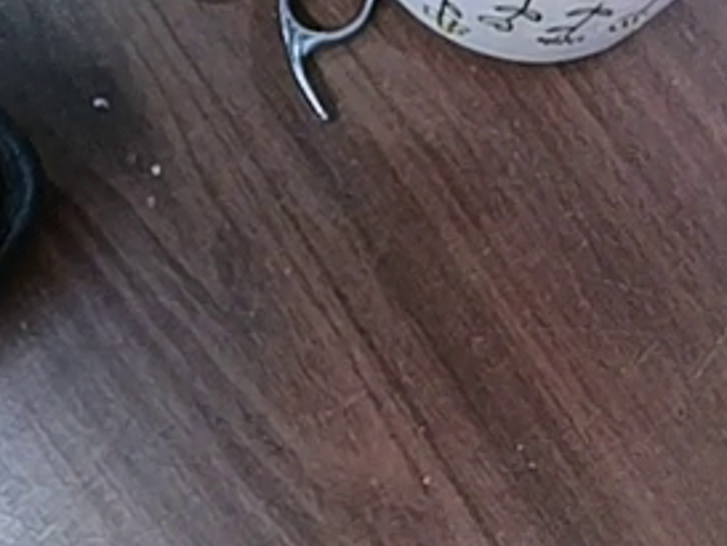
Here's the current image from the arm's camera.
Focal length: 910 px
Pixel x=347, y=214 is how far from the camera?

Its depth is about 0.213m.

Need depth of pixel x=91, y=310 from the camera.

0.209m.

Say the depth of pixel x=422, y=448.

Pixel x=422, y=448 sits about 0.213m away.

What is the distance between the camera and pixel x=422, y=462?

I'd say 0.213m.

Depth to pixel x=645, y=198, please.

The depth is 0.218m.

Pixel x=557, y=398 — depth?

It's roughly 0.215m from the lens.

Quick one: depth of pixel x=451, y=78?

Looks like 0.216m.

